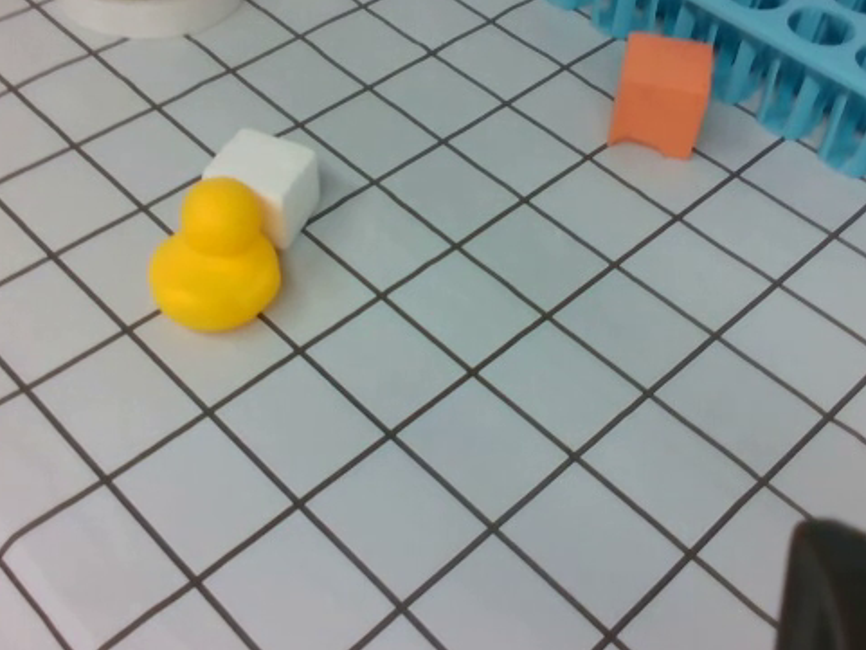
Width of the yellow duck @ [215, 274] please. (in m) Tell me briefly.
Close to 0.040 m.
Using depth, how far is the yellow duck @ [215, 274] from the white block @ [276, 166] (m)? Tell me briefly.
0.055 m
What depth would a depth sensor at the camera report for the yellow duck @ [215, 274] (m)? Tell me briefly.
It's roughly 0.385 m from the lens.
